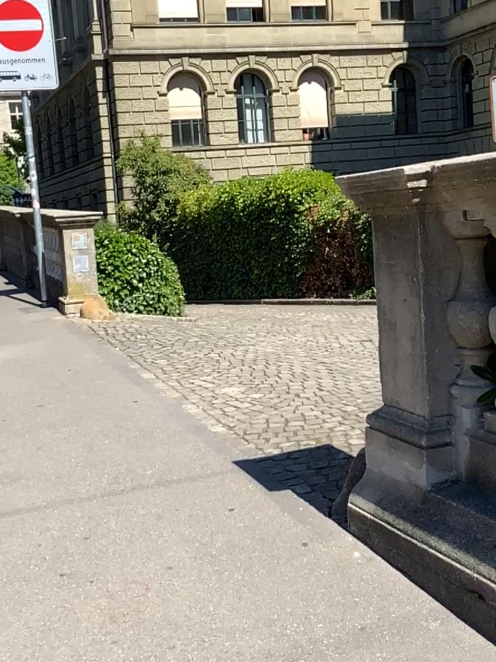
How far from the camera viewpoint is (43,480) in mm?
4406

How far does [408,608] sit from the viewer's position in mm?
2987

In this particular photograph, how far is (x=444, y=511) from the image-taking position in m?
3.09

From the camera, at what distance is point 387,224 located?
11.1ft

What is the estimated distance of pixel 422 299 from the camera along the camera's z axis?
10.7 feet

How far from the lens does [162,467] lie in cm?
441

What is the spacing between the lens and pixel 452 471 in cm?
320

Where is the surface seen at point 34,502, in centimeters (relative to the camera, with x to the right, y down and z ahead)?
(-95, 76, 415)

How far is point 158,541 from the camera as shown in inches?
143

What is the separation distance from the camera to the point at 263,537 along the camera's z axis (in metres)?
3.57
